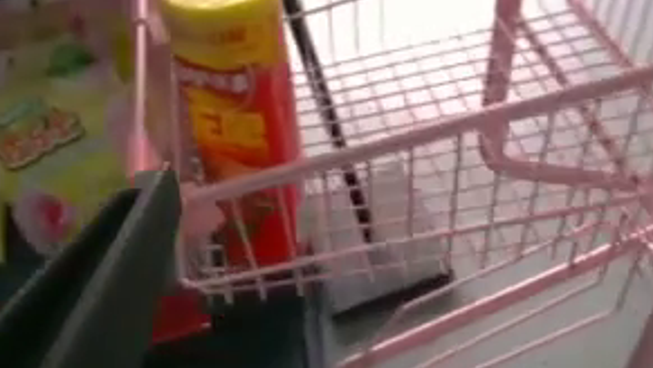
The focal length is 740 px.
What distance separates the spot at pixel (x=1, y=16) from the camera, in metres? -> It's 0.731m away.
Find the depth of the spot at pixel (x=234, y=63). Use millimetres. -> The depth is 423mm.
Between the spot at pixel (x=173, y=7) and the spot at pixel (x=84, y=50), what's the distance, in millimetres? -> Roughly 282mm.
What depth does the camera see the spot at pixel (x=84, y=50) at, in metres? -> About 0.659m from the camera.
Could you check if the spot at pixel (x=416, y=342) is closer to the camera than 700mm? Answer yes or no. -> No.
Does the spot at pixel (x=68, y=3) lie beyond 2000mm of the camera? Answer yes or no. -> No.
